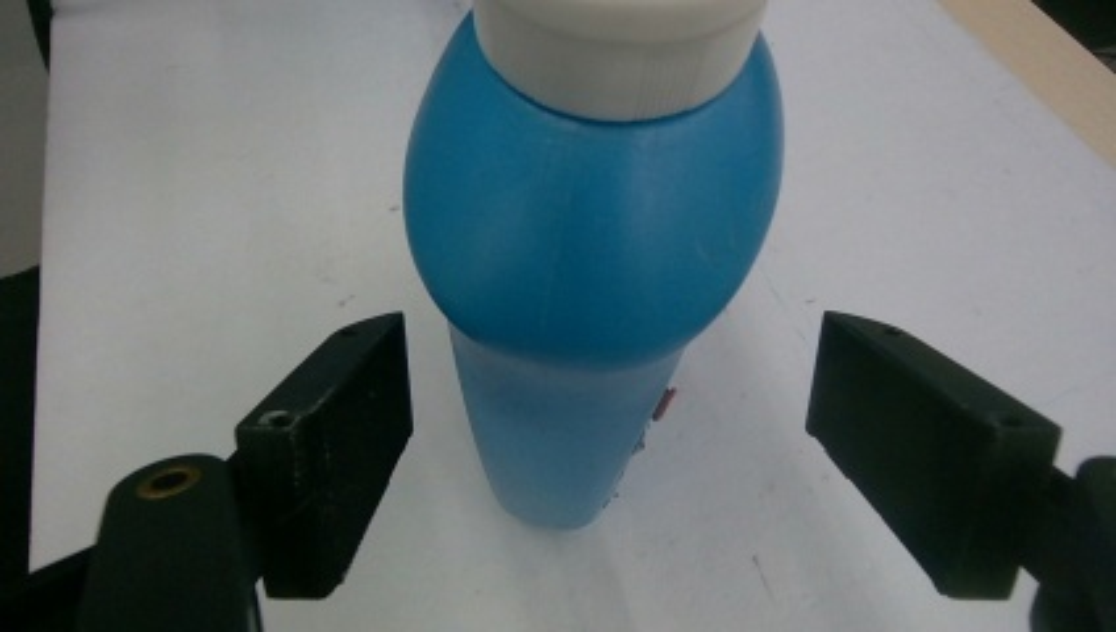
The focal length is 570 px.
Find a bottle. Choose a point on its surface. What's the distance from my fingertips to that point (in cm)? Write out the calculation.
Where the fingertips would meet: pixel (602, 349), depth ≈ 11.2 cm
Bottle: pixel (593, 151), depth ≈ 6.3 cm
Ahead = object depth - fingertip depth = 6.3 - 11.2 = -4.9 cm
Right of the fingertips ≈ -0.5 cm
Down from the fingertips ≈ -2.5 cm
Distance = √(ahead² + right² + down²) = √((-4.9)² + (-0.5)² + (-2.5)²) = 5.5 cm
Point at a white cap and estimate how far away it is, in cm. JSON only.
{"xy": [614, 59], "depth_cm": 5.6}
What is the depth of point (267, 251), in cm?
25.6
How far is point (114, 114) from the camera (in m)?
0.292
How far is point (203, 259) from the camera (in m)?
0.254
